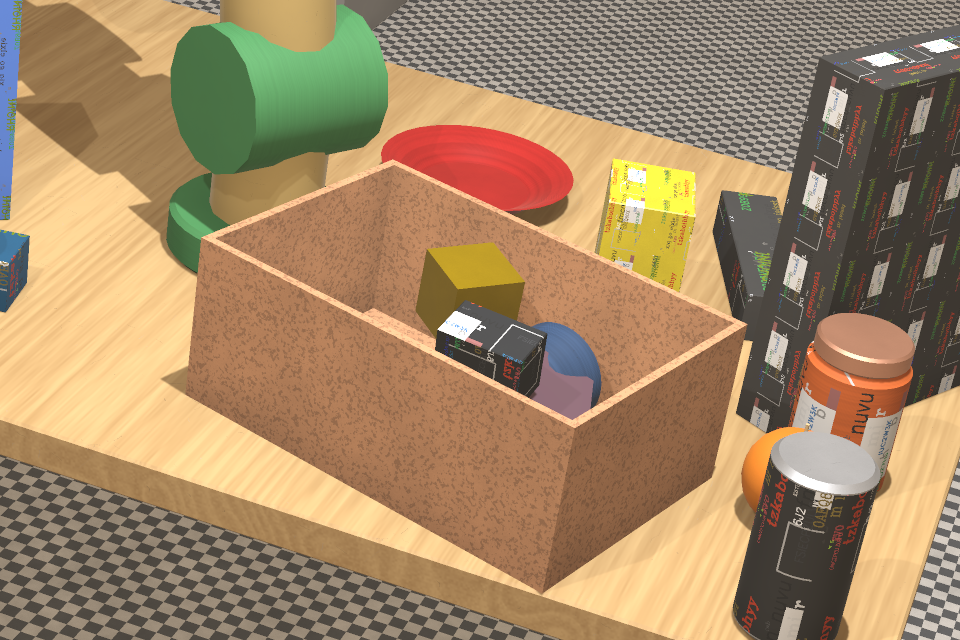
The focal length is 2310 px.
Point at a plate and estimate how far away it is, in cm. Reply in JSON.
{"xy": [484, 164], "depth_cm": 194.6}
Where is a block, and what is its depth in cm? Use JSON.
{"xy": [468, 282], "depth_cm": 151.7}
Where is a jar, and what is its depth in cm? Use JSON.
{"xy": [856, 383], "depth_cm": 151.6}
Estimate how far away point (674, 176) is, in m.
1.695
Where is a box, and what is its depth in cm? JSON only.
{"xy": [494, 346], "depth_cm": 146.1}
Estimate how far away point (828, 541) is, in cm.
136.1
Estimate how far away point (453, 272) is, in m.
1.524
